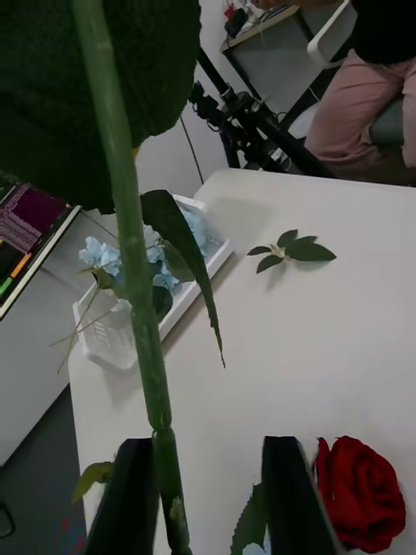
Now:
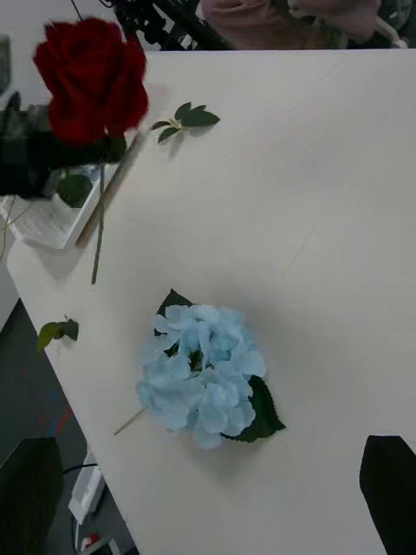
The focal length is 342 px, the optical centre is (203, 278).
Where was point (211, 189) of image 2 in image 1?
[323, 344]
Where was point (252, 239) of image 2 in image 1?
[392, 442]
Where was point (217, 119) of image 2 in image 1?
[333, 256]
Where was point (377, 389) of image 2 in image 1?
out of view
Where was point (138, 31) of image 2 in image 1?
[239, 151]
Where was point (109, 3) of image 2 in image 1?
[216, 127]
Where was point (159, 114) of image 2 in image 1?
[258, 239]
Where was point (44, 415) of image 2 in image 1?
[69, 520]
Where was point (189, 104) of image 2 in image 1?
[295, 232]
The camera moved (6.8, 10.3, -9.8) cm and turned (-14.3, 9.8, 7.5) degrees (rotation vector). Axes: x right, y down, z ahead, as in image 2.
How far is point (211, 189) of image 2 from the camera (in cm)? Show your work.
Same point in image 1: (323, 344)
Lens distortion: small
With the camera's turn undone = (323, 344) rotated by (14.3, -9.8, -7.5) degrees = (261, 245)
Disparity in y = 245 - 189 = 56 px
Pixels from centre = 245 - 278 = -33 px
Depth = (focal length * move down - pixels from centre * move ahead) / disparity = (342 * 10.3 - (-33) * (-9.8)) / 56 = (3522.6 - 323.4) / 56 = 3199.2 / 56 = 57.1 cm
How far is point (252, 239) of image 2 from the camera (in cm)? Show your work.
Same point in image 1: (392, 442)
Lens distortion: small
With the camera's turn undone = (392, 442) rotated by (14.3, -9.8, -7.5) degrees = (323, 320)
Disparity in y = 320 - 239 = 81 px
Pixels from centre = 320 - 278 = 42 px
Depth = (focal length * move down - pixels from centre * move ahead) / disparity = (342 * 10.3 - 42 * (-9.8)) / 81 = (3522.6 - (-411.6)) / 81 = 3934.2 / 81 = 48.6 cm
